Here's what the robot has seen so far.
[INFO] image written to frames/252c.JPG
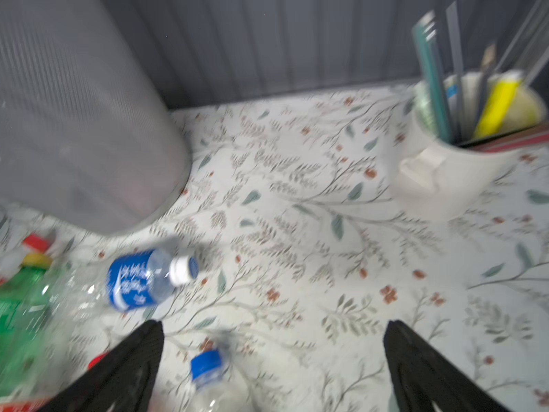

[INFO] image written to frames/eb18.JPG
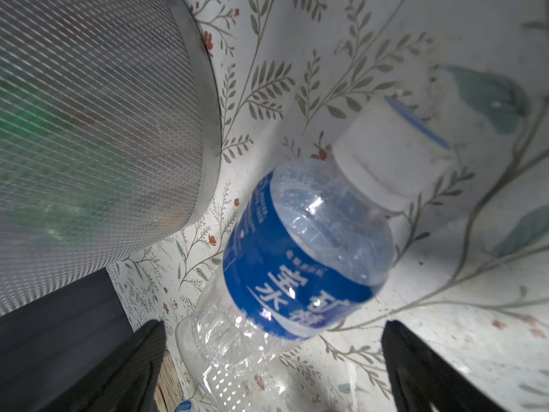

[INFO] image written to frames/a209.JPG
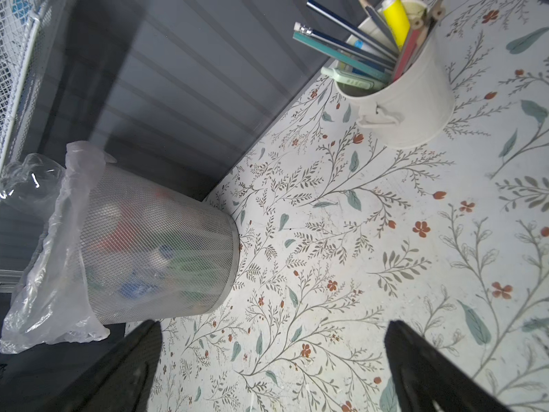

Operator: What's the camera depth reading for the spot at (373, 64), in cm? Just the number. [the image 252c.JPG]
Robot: 40.7
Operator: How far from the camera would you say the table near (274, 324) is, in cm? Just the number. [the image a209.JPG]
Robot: 36.3
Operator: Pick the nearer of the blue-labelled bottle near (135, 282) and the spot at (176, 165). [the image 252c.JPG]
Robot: blue-labelled bottle near (135, 282)
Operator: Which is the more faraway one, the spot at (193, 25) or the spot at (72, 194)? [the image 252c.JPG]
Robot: spot at (193, 25)
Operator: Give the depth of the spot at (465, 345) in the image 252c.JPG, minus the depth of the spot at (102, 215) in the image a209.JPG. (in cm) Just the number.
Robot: -8.0
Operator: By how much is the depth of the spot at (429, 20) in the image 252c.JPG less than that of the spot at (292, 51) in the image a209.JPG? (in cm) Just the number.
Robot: 23.9
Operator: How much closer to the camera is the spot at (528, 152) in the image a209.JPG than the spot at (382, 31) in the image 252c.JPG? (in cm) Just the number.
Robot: 14.8
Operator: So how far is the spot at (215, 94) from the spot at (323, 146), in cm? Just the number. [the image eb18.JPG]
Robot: 9.0
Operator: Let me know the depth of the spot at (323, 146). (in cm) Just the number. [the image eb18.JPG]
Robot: 12.4
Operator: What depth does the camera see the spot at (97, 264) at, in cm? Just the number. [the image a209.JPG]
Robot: 29.2
